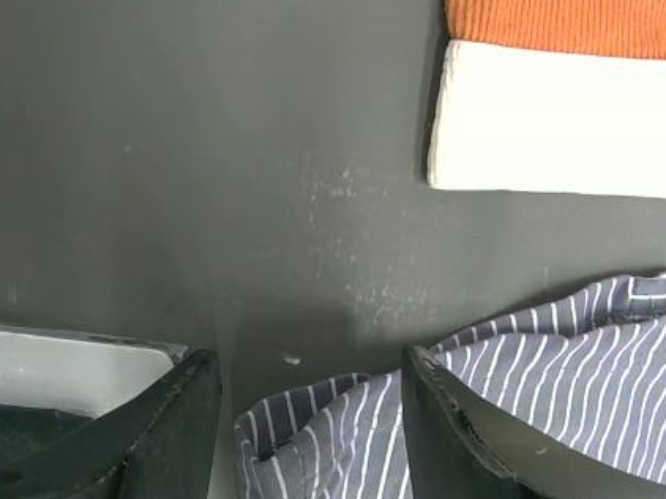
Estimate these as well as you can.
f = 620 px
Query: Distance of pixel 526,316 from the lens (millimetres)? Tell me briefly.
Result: The image puts pixel 526,316 at a depth of 182 mm.
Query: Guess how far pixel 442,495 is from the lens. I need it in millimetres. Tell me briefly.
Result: The z-distance from the camera to pixel 442,495 is 101 mm.
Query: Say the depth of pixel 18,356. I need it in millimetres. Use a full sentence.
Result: Relative to the camera, pixel 18,356 sits at a depth of 127 mm.
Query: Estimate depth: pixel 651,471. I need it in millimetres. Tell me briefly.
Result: Along the camera's viewing axis, pixel 651,471 is 215 mm out.
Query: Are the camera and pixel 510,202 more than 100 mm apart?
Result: Yep.
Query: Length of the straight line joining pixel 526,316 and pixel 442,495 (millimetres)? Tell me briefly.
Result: As the crow flies, pixel 526,316 to pixel 442,495 is 92 mm.
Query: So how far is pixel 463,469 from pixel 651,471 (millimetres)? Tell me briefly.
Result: The distance of pixel 463,469 from pixel 651,471 is about 164 mm.
